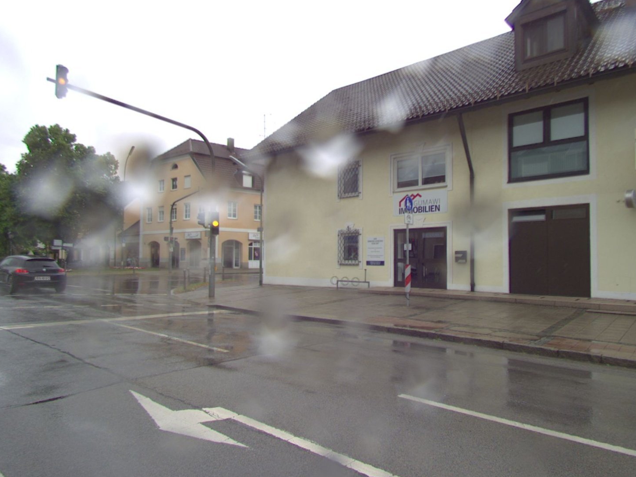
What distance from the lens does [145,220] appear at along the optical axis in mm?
48333

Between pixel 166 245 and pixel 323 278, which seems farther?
pixel 166 245

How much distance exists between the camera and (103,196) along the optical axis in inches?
1573

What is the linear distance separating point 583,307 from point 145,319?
10.9 m

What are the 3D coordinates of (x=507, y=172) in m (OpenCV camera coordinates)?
(5.94, -2.00, 13.76)

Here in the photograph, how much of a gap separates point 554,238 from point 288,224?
36.7 feet

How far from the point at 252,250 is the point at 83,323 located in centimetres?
3507

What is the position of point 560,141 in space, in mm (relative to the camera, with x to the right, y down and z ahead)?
(7032, -2728, 12786)

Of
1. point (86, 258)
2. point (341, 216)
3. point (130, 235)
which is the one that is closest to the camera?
point (341, 216)

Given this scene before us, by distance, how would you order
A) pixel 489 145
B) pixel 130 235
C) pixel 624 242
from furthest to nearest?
pixel 130 235, pixel 489 145, pixel 624 242

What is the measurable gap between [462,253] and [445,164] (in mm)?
3096

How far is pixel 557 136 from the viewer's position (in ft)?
43.0

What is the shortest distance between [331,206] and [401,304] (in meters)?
7.46

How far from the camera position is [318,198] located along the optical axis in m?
19.1

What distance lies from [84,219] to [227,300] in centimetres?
3160

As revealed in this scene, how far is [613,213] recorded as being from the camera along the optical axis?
11.8 meters

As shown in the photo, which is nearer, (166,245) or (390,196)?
(390,196)

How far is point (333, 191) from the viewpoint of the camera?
18529 mm

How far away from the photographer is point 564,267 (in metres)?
12.6

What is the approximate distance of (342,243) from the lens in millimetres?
18239

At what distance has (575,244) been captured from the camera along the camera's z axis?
40.9 feet

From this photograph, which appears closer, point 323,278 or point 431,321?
point 431,321

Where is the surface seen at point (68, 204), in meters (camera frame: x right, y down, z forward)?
(-25.47, -3.40, 44.29)
